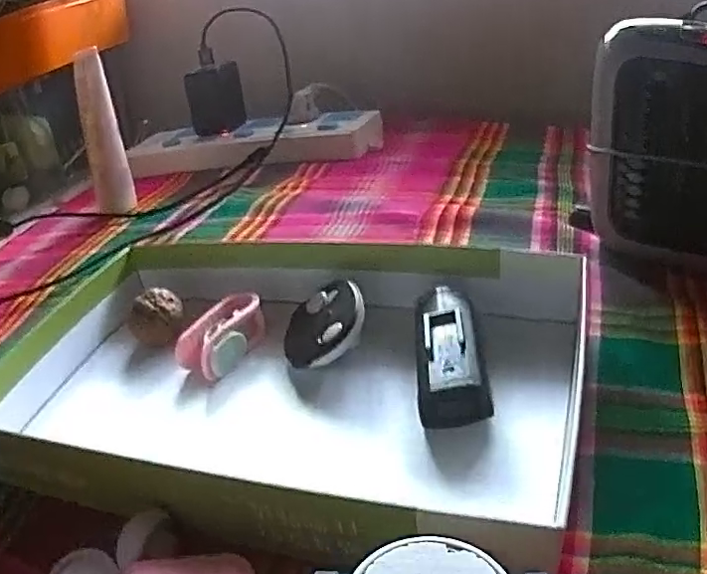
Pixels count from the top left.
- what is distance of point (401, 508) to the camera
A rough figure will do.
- about 6 inches
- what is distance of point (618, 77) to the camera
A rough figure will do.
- about 11 inches
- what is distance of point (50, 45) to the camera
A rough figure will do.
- about 22 inches
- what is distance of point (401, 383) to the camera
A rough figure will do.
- about 10 inches
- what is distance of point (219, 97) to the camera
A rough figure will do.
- about 22 inches
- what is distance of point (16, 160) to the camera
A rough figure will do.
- about 24 inches
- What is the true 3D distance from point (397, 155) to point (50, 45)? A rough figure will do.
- about 15 inches
